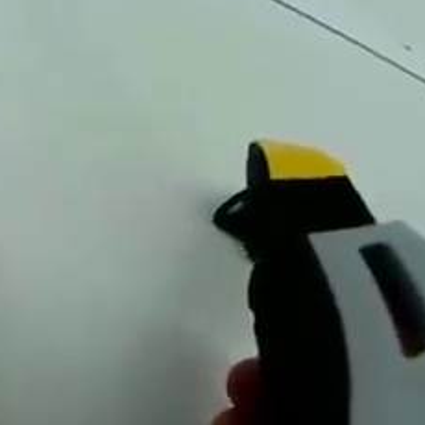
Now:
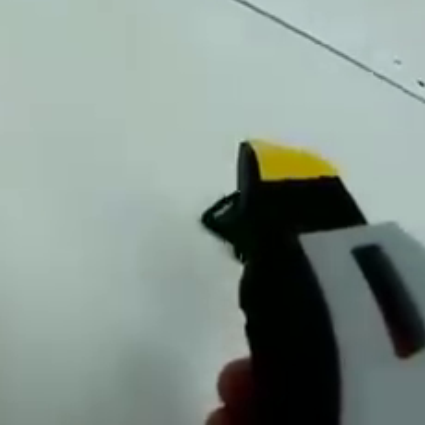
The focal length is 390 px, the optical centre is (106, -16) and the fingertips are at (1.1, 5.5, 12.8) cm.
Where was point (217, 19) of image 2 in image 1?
[220, 3]
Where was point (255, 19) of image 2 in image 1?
[262, 3]
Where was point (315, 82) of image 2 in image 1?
[328, 64]
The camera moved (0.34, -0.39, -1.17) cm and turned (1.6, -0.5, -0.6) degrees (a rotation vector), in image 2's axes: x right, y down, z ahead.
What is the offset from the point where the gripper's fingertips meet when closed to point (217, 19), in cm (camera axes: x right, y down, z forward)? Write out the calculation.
Match in image 1: (220, 3)
Lens distortion: small
With the camera's turn undone = (220, 3) rotated by (-1.6, 0.5, 0.6) degrees = (224, 15)
Shift in x = 224 - 217 = 7 px, too small to triangulate
Depth: about 28.4 cm
Right of the camera: about 8.3 cm
Down from the camera: about 2.6 cm
Offset = (right, down, depth) - fingertips = (8.3, 2.6, 28.4) - (1.1, 5.5, 12.8) = (7.2, -2.9, 15.6) cm
Is that point where the fingertips would close? no
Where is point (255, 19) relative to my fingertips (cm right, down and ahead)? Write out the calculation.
Match in image 1: (262, 3)
Lens distortion: noticeable, but triangulation still works here
With the camera's turn undone = (262, 3) rotated by (-1.6, 0.5, 0.6) degrees = (266, 16)
Shift in x = 266 - 255 = 11 px
Pixels from centre = 266 - 106 = 160 px
Depth = (focal length * move right - pixels from centre * move ahead) / shift = (390 * 0.34 - 160 * (-1.17)) / 11 = (132.6 - (-187.2)) / 11 = 319.8 / 11 = 29.1 cm
Right of the camera: about 11.8 cm
Down from the camera: about 2.8 cm
Offset = (right, down, depth) - fingertips = (11.8, 2.8, 29.1) - (1.1, 5.5, 12.8) = (10.7, -2.7, 16.3) cm
Is that point where the fingertips would close? no
